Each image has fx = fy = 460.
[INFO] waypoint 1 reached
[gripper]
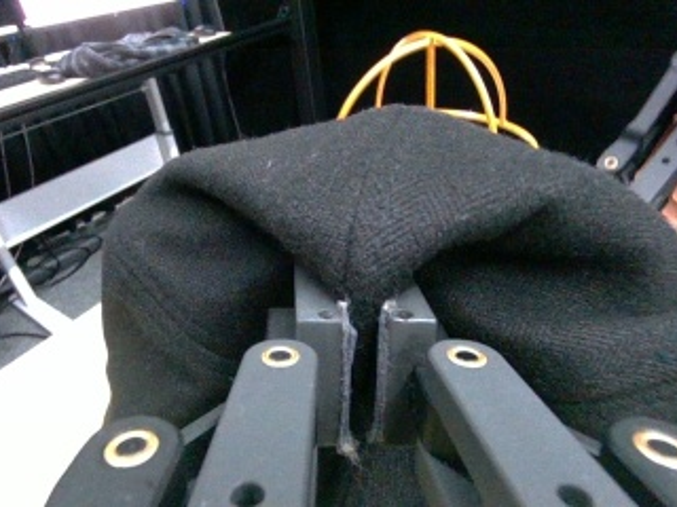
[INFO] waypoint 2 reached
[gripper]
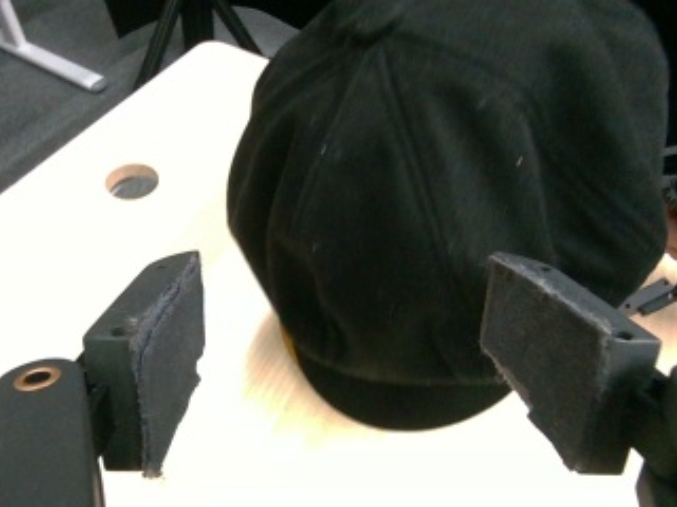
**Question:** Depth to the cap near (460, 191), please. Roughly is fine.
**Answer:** 0.16 metres

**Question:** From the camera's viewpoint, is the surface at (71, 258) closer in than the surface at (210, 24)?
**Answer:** Yep

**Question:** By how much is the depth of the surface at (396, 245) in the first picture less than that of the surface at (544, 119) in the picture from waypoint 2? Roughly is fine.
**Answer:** 0.08 metres

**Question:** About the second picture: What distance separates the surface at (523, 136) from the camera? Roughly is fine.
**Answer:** 0.16 metres

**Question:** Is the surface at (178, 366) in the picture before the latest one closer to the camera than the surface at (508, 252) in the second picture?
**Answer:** Yep

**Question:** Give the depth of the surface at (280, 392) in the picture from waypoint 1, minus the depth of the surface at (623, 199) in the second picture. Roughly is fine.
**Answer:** -0.11 metres

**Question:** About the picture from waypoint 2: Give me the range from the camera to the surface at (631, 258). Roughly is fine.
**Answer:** 0.19 metres

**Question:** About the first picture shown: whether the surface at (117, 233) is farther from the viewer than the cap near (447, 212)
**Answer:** Yep

